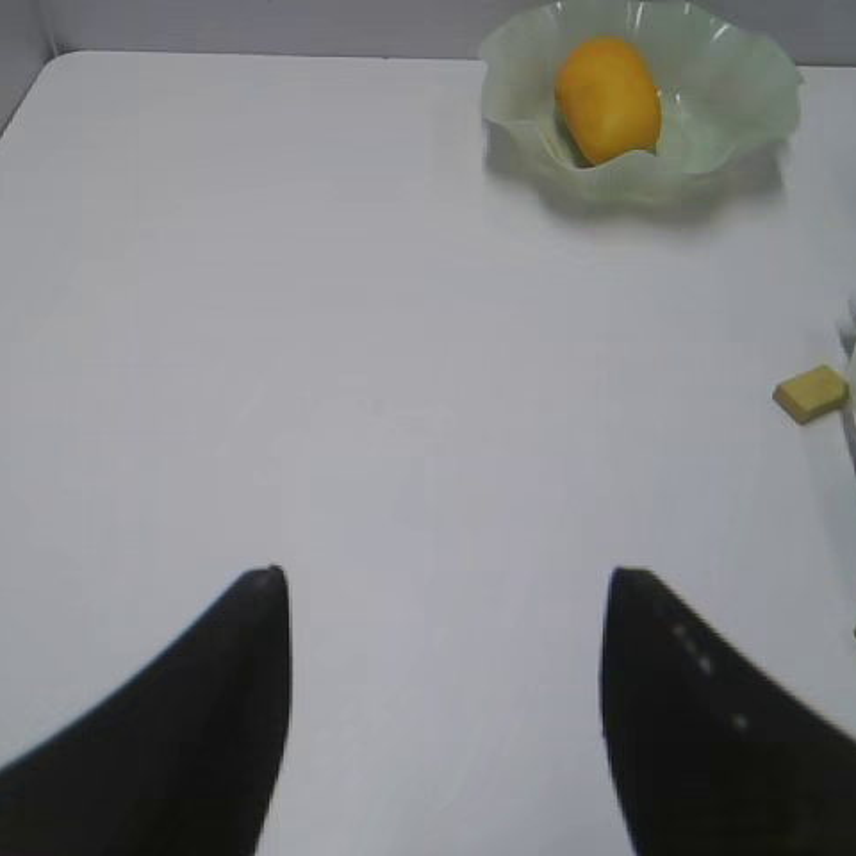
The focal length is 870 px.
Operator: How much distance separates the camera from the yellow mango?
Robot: 562 millimeters
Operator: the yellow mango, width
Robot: 61 millimeters
